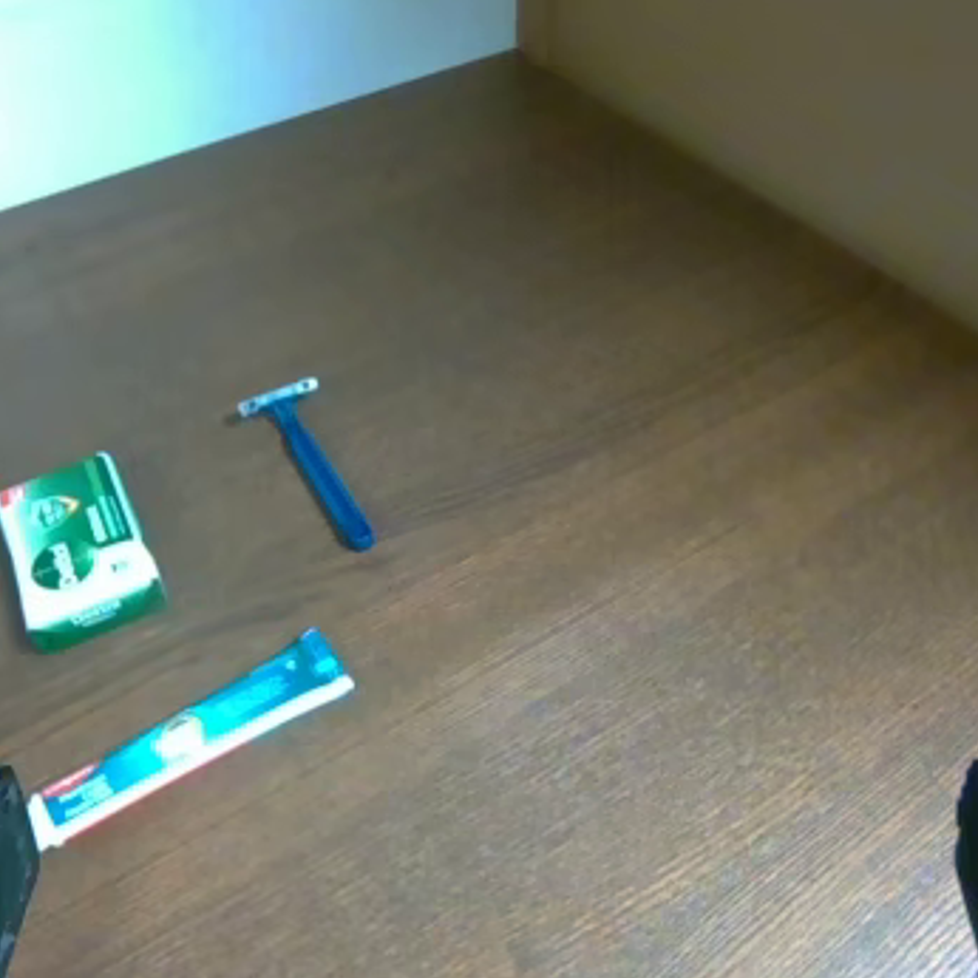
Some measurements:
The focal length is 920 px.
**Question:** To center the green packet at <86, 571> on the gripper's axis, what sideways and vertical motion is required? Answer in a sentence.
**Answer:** Move 0.170 meters left and 0.131 meters down.

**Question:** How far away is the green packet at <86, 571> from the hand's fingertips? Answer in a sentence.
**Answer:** The green packet at <86, 571> is 0.350 meters away.

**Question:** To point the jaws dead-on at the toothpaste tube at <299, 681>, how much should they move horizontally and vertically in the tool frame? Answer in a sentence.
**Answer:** Go 0.073 meters left and 0.164 meters down.

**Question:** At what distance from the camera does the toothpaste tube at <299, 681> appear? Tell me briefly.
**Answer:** Estimated at 0.384 meters.

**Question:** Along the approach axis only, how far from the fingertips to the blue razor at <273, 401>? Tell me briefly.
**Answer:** Approximately 0.400 meters.

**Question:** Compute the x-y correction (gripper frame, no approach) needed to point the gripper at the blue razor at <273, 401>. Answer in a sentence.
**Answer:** The gripper should go 0.110 meters left and 0.096 meters down.

